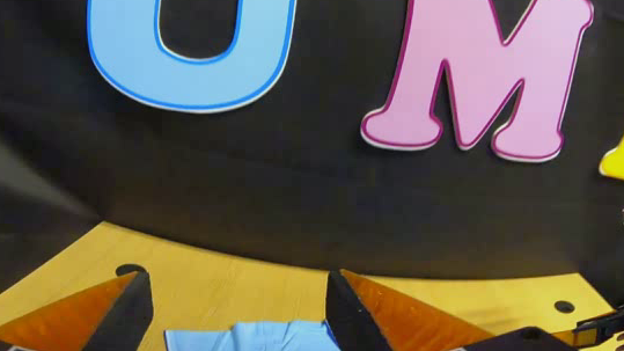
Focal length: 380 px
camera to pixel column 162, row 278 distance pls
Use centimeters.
58.7

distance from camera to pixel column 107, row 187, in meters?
0.580

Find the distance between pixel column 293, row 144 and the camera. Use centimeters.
50.9

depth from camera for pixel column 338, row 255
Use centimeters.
66.3

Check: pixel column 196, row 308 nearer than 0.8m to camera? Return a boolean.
True

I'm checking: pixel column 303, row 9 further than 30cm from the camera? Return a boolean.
True

